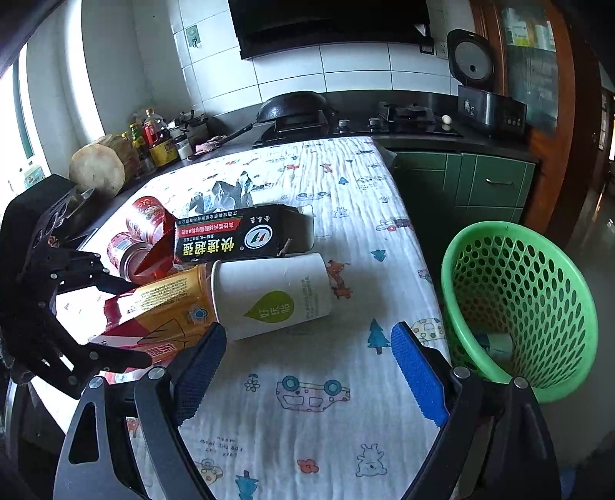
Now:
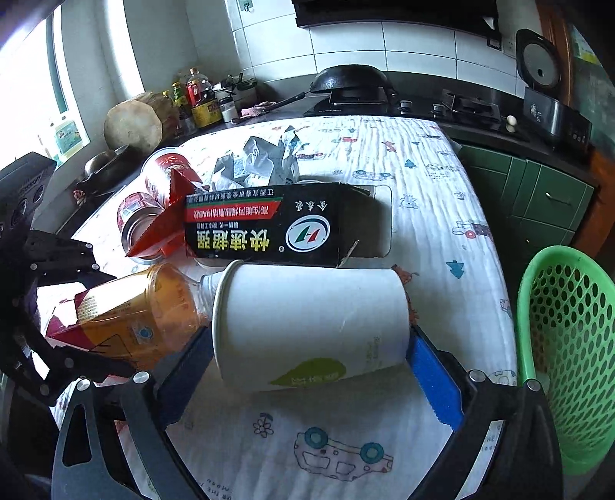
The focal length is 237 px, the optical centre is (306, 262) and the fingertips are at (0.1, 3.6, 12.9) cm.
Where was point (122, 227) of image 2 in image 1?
[117, 263]
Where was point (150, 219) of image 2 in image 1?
[142, 251]
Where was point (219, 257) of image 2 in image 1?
[198, 260]
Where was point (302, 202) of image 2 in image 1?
[254, 217]
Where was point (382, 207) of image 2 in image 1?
[306, 216]
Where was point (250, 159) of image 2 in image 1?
[217, 198]
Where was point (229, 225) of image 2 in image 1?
[207, 237]
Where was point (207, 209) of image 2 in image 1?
[191, 227]
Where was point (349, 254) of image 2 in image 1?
[285, 246]
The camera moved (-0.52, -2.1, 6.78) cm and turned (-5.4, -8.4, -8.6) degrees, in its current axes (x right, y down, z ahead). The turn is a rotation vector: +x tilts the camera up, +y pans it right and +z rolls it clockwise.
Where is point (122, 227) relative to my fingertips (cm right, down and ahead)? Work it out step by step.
Match in image 1: (117, 263)
Lens distortion: too large to triangulate
Estimated depth ≈ 19.1 cm
Right of the camera ≈ -19.3 cm
Down from the camera ≈ -3.6 cm
Offset = (right, down, depth) - fingertips = (-19.3, -3.6, 19.1) - (0.1, 3.6, 12.9) = (-19.4, -7.2, 6.2) cm
Would the fingertips close on that exact spot? no
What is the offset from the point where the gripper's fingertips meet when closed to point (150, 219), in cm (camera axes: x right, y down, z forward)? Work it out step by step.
Match in image 1: (142, 251)
Lens distortion: too large to triangulate
Estimated depth ≈ 19.7 cm
Right of the camera ≈ -15.7 cm
Down from the camera ≈ -4.3 cm
Offset = (right, down, depth) - fingertips = (-15.7, -4.3, 19.7) - (0.1, 3.6, 12.9) = (-15.8, -7.9, 6.8) cm
Would the fingertips close on that exact spot? no
